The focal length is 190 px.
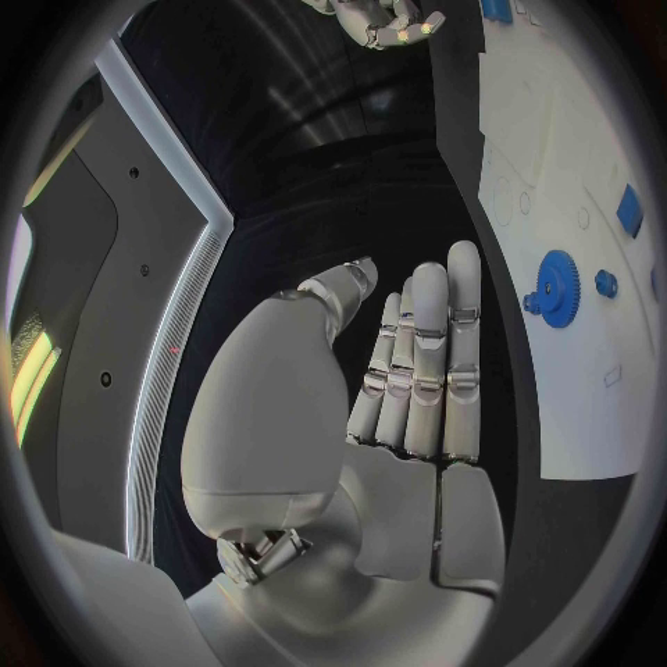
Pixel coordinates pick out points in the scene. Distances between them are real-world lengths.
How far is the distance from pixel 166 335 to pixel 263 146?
4.572 feet

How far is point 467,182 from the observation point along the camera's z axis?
0.33 meters

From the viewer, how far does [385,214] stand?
89.0 cm

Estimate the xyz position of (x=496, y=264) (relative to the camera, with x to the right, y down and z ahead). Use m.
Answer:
(0.295, -0.102, 0.261)

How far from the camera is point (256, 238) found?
1291 millimetres

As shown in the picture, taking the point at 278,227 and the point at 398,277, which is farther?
the point at 278,227

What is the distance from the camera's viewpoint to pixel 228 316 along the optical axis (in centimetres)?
111.7

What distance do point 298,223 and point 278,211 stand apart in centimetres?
29.8

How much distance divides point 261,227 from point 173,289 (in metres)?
0.83

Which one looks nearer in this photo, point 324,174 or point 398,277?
point 398,277

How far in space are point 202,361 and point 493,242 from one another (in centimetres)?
149.5

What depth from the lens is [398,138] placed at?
3.106 feet

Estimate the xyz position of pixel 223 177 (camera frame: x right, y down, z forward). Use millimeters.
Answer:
(-1100, -1226, 1398)

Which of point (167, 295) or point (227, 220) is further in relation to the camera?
point (227, 220)

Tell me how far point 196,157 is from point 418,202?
2073 mm

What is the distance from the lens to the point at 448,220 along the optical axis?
29.25 inches

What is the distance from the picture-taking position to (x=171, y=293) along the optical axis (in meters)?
1.13

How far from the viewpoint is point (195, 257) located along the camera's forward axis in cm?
129.0

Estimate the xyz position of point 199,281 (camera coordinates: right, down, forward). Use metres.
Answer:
(-1.145, -0.354, 1.314)

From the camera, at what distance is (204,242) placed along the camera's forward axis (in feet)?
4.50

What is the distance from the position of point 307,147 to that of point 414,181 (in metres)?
0.80

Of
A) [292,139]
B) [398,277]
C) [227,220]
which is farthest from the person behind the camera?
[227,220]

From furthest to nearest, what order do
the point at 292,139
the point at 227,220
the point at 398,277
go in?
1. the point at 227,220
2. the point at 292,139
3. the point at 398,277
